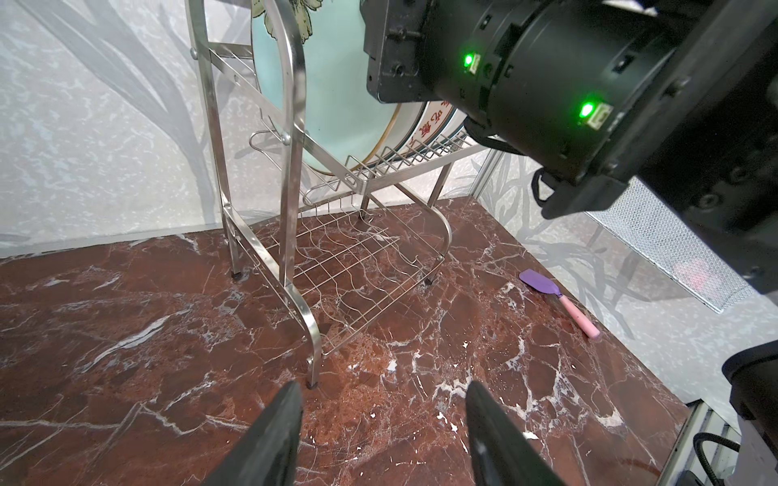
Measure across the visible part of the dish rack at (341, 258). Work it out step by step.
Real span ~ 50.0 cm
Opposite edges: (189, 30), (414, 287)
Span in the image = sqrt((414 - 189)**2 + (287 - 30)**2) = 342 px
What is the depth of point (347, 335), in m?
0.47
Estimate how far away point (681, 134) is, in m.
0.10
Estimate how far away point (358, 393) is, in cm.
41.3
